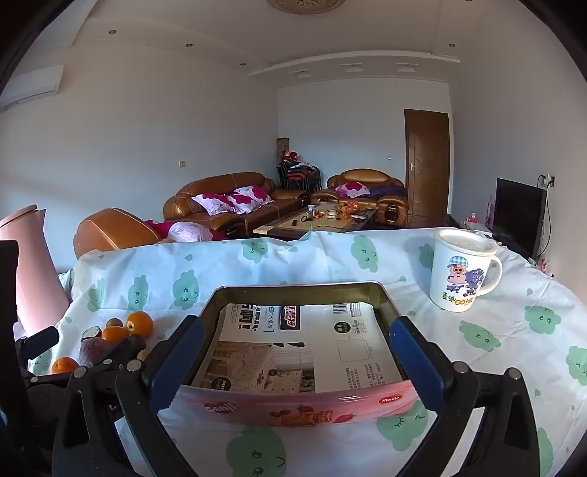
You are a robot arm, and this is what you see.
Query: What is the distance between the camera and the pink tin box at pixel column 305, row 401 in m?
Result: About 0.13 m.
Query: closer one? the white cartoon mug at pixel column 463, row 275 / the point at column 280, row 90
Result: The white cartoon mug at pixel column 463, row 275.
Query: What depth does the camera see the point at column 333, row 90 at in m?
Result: About 3.63 m.
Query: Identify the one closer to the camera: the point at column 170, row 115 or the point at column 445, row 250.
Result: The point at column 445, row 250.
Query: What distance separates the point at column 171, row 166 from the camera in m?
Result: About 2.35 m.
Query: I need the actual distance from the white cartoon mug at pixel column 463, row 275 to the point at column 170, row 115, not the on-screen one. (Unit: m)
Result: About 3.15 m.
